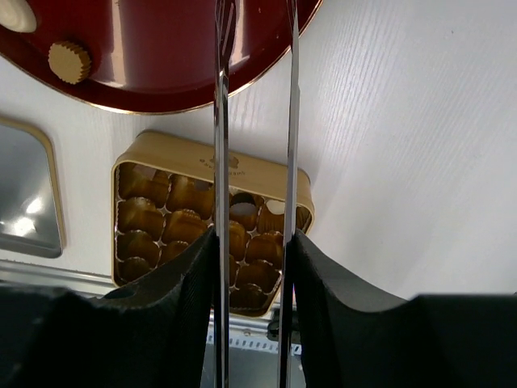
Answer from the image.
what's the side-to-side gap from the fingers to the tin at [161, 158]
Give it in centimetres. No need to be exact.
left by 8 cm
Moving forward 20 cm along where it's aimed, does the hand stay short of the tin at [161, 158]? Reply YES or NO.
NO
